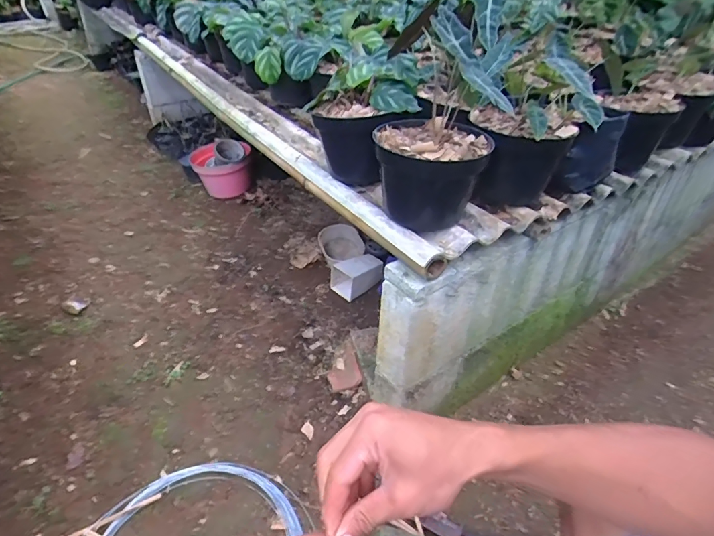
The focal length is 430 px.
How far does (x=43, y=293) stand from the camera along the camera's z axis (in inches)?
47.41

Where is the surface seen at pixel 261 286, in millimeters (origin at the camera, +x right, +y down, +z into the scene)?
(-279, 54, 1261)

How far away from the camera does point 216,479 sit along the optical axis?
0.81 metres

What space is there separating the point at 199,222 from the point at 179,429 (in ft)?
2.75

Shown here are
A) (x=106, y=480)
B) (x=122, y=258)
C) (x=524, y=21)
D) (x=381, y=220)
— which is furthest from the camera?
(x=524, y=21)

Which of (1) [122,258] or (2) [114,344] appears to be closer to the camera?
(2) [114,344]

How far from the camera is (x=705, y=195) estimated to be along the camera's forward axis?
1239 millimetres

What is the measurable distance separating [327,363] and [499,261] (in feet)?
1.62

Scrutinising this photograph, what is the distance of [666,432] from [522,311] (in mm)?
541

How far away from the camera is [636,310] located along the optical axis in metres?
1.21

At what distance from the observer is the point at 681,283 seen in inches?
50.81

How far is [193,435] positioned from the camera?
0.88m

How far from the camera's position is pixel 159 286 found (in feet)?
4.10

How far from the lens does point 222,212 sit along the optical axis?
1.58 meters

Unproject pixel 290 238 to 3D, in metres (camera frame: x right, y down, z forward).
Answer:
(-0.221, -0.099, 1.430)

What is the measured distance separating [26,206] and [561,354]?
73.16 inches

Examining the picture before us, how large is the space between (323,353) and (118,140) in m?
1.75

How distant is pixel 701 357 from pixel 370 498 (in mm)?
1113

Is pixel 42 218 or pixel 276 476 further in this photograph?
pixel 42 218

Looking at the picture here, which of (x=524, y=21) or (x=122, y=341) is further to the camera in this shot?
(x=524, y=21)

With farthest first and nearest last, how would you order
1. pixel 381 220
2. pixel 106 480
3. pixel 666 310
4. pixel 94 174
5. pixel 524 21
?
pixel 94 174, pixel 524 21, pixel 666 310, pixel 106 480, pixel 381 220

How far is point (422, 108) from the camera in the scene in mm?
746

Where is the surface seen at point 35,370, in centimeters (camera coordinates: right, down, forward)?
(-74.9, 23.9, 100.3)
